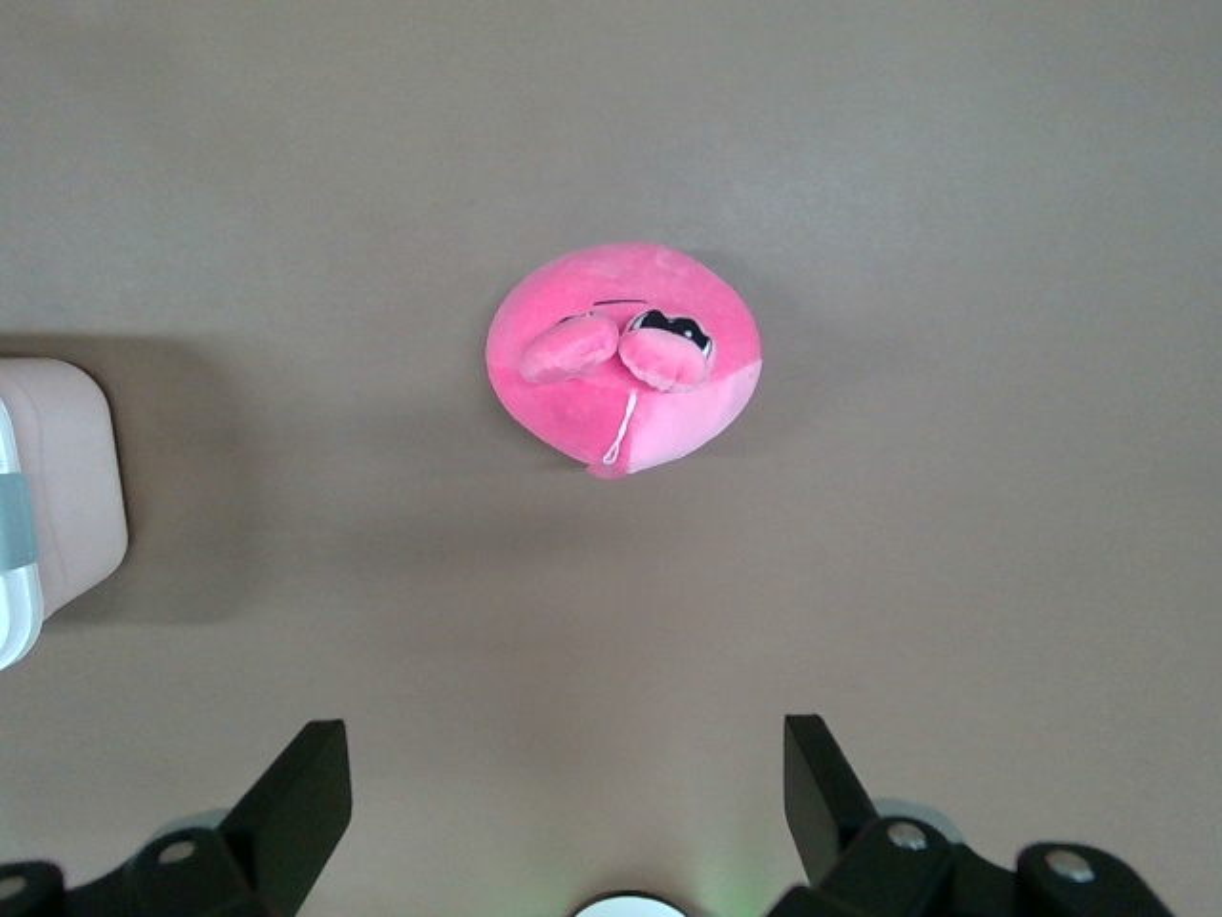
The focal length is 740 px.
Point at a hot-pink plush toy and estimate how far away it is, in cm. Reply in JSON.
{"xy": [621, 348], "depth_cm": 42.8}
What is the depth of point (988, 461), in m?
0.602
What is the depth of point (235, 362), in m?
0.613
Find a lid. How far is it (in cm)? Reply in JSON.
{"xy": [20, 545], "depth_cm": 49.5}
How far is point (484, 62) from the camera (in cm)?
55.2
